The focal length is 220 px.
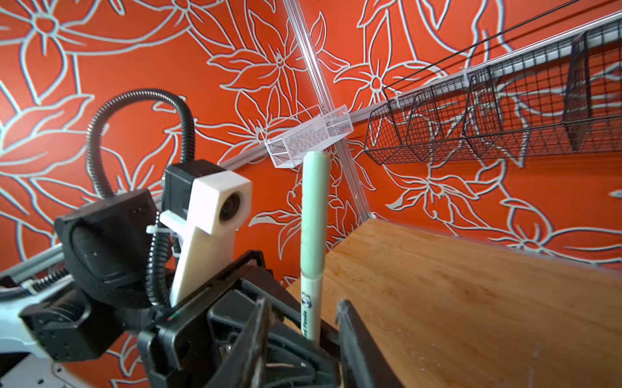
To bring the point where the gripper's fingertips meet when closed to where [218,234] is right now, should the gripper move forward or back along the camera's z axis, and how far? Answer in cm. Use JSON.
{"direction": "forward", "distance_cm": 3.5}

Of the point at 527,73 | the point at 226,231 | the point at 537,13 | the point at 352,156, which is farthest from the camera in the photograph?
the point at 352,156

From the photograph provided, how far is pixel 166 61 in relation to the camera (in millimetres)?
587

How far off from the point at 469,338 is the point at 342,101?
0.676m

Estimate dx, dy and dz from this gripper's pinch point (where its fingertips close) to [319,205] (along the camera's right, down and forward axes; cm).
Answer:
(0.8, -4.3, 0.5)

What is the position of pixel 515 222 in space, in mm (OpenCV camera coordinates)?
(495, 77, 509)

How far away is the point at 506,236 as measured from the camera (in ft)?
1.762

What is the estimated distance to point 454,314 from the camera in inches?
17.27

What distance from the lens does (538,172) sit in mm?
438

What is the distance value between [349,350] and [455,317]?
49.8cm

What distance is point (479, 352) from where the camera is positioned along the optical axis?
37.0cm

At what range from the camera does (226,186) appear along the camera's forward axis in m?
0.126

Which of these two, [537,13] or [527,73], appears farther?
[527,73]

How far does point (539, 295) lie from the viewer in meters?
0.407

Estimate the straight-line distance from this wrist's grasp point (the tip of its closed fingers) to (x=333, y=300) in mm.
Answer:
569

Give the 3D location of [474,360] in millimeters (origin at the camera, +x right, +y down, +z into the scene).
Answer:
(285, 271, 364)

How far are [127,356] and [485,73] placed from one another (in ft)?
3.360

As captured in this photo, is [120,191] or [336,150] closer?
[120,191]

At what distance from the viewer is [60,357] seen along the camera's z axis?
0.643ft

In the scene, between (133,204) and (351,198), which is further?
(351,198)

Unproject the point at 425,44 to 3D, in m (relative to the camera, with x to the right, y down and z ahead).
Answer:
(0.275, -0.302, 0.490)

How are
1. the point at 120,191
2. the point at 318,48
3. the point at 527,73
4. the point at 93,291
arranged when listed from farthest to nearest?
the point at 318,48 > the point at 120,191 > the point at 527,73 > the point at 93,291

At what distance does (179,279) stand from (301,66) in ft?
2.625

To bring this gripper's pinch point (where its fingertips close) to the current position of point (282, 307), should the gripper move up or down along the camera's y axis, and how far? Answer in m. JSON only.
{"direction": "down", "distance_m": 0.023}

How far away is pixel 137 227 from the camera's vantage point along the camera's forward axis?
0.176 metres

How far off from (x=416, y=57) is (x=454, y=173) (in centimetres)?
29.0

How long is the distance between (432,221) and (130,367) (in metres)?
0.940
